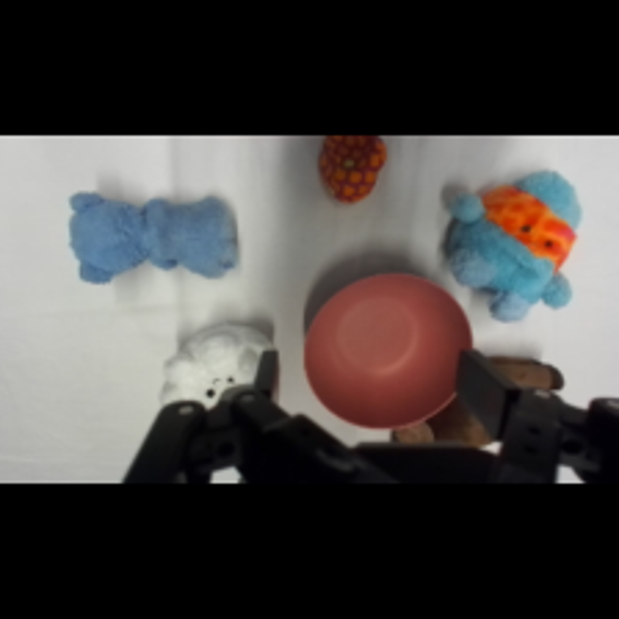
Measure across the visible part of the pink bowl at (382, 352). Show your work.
Actual size ~ 17.6 cm
Edge pixels: (362, 423), (411, 276)
Apparent size = sqrt((411 - 362)**2 + (423 - 276)**2) = 155 px
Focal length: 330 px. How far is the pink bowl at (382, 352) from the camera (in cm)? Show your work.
Distance from the camera = focal length * actual size / apparent size = 330 * 17.6 / 155 = 37.5 cm
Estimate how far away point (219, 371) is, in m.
0.362
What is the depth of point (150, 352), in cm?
41.3
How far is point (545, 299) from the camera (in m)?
0.334
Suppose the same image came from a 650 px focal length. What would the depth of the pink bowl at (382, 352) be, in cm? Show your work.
Distance from the camera = focal length * actual size / apparent size = 650 * 17.6 / 155 = 73.8 cm
